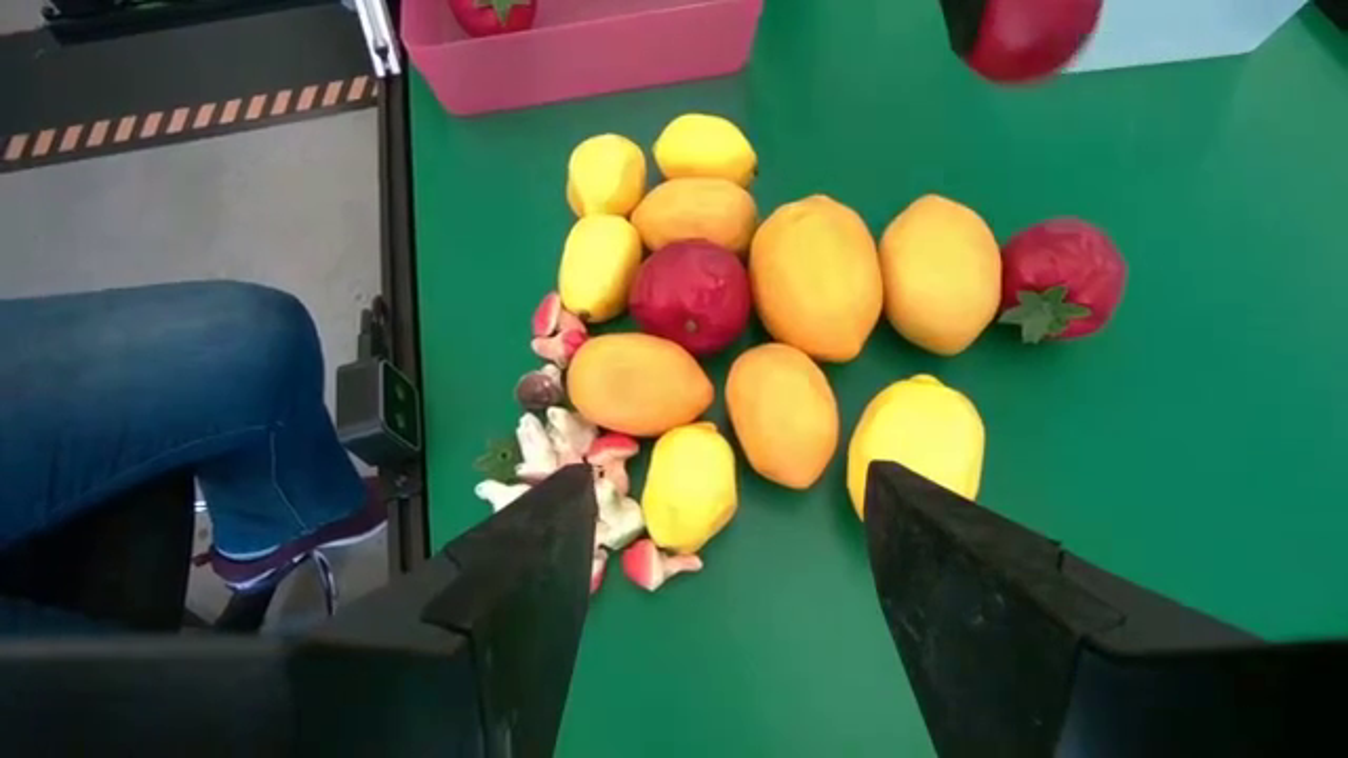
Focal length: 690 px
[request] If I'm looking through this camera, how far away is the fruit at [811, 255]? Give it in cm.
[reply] Depth: 38.0 centimetres.
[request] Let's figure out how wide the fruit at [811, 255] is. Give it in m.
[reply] 0.071 metres or so.
